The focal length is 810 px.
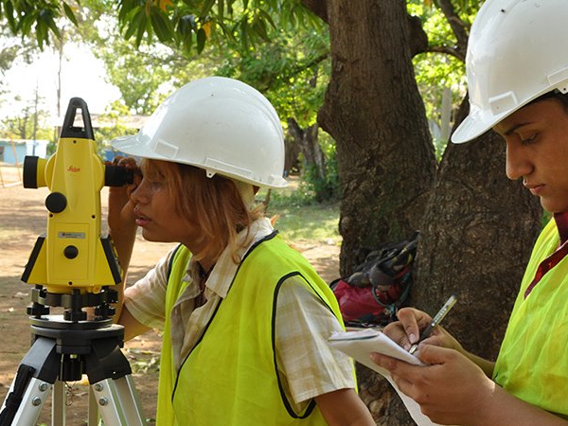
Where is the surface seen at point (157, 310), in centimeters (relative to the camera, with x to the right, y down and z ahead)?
(-38, 29, 248)

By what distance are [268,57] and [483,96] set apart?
28.4 ft

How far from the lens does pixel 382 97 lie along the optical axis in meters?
4.21

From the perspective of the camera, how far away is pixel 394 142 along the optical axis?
424cm

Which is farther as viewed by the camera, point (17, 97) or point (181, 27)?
point (17, 97)

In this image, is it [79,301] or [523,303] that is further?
[79,301]

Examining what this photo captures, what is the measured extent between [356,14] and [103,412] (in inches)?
109

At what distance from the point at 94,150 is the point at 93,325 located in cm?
46

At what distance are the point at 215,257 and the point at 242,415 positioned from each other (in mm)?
443

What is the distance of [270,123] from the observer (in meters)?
2.25

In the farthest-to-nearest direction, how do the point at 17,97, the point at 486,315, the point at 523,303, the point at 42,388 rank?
the point at 17,97 → the point at 486,315 → the point at 42,388 → the point at 523,303

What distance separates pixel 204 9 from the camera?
430 cm

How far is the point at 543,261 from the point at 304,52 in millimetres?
14248

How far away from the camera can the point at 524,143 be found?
1.40 m

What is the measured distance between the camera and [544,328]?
4.34 ft

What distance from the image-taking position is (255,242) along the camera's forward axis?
207 centimetres

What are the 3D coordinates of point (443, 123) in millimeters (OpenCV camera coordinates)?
(3900, -2189, 19701)

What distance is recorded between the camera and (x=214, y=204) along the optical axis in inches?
84.3

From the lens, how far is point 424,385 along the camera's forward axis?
1.32 metres

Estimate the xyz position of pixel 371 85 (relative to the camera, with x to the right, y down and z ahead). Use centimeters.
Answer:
(46, -66, 421)

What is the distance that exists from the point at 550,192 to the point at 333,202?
19.1 m

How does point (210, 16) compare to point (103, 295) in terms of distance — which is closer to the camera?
point (103, 295)

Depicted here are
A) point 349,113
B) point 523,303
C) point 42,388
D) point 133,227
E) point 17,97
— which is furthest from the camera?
point 17,97
